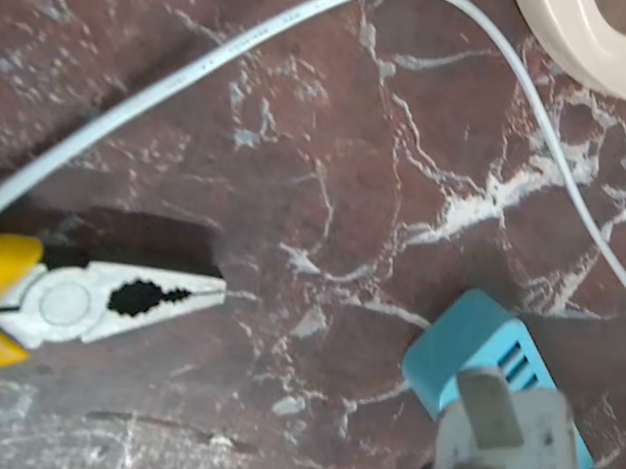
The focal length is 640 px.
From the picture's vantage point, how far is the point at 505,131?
0.275 m

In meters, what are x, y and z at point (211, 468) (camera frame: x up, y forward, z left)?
(-0.078, 0.272, 0.032)

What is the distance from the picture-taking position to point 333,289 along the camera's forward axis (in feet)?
0.877

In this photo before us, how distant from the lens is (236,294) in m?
0.253

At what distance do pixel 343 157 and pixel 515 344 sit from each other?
107 millimetres

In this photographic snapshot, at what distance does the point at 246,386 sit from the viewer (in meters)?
0.267

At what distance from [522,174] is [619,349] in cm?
13.9

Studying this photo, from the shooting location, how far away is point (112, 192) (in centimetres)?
22.6

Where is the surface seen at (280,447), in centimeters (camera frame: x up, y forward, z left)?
(-7.6, 28.2, 0.8)

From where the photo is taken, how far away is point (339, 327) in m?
0.275

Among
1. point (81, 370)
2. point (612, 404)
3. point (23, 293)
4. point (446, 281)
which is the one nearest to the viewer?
point (23, 293)

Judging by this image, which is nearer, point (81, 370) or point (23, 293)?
point (23, 293)

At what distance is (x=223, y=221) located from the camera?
0.242 m

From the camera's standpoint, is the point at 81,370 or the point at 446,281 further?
the point at 446,281

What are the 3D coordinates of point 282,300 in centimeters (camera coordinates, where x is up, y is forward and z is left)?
(-2.2, 26.1, 0.8)

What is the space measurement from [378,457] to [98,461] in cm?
11.1

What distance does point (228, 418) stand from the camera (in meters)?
0.268

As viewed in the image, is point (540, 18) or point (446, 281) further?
point (446, 281)

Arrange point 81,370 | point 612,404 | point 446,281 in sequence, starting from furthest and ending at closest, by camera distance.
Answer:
point 612,404 → point 446,281 → point 81,370

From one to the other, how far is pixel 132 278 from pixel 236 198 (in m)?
0.041

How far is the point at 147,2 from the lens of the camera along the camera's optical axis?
0.210 m

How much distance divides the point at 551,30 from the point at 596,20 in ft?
0.067

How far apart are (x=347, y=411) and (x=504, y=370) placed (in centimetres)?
6.8
